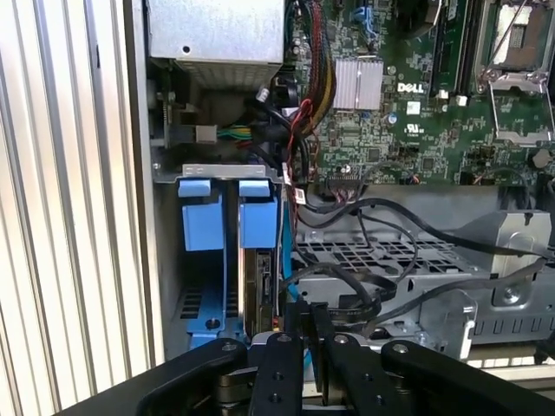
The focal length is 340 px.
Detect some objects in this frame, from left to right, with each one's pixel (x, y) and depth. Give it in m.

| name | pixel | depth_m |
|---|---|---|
| silver heatsink | [228, 44] | 0.160 |
| multicolored wire bundle | [238, 133] | 0.250 |
| black cable | [254, 149] | 0.268 |
| blue cable | [287, 244] | 0.264 |
| multicolored wire bundle | [322, 87] | 0.247 |
| black cable | [324, 209] | 0.336 |
| silver heatsink | [359, 81] | 0.308 |
| blue cable | [364, 16] | 0.289 |
| black cable | [391, 164] | 0.335 |
| green motherboard | [442, 140] | 0.342 |
| black cable | [520, 275] | 0.250 |
| black cable | [526, 202] | 0.373 |

